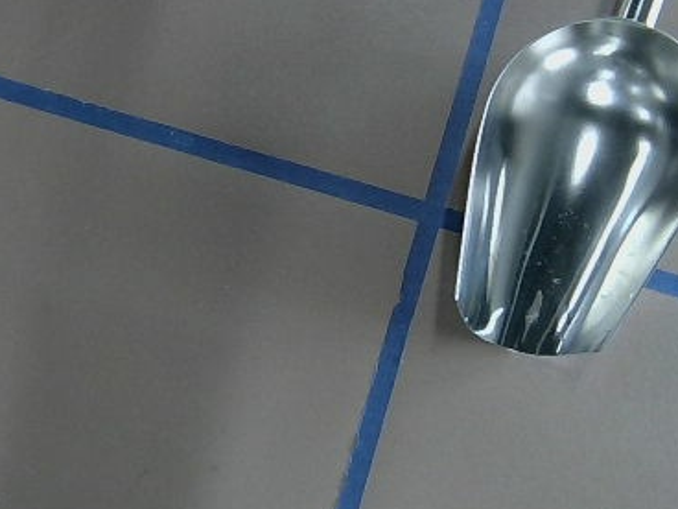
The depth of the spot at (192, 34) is 393 millimeters.
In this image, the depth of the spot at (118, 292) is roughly 384 millimeters.
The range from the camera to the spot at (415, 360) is 393 millimeters.
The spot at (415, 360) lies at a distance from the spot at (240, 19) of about 178 millimeters.
